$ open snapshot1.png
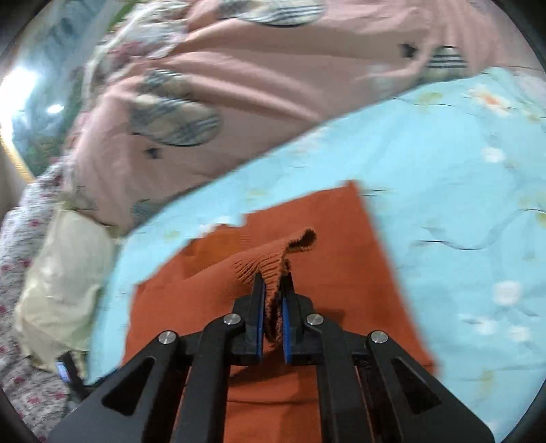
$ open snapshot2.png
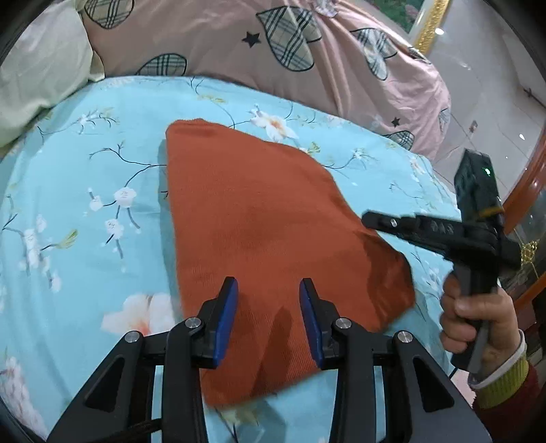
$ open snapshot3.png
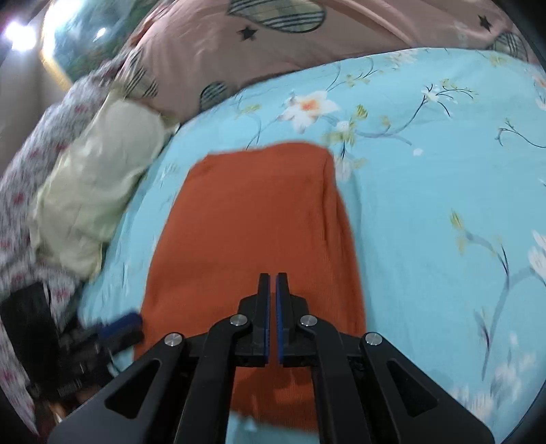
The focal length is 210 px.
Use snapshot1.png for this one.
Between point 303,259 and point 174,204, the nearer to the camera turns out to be point 303,259.
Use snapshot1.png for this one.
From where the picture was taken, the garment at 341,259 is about 18.2 cm away.
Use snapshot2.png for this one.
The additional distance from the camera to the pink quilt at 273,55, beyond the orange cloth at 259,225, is 20.6 cm.
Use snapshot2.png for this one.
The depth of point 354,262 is 20.7 cm.
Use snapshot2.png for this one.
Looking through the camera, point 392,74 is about 47.4 cm away.
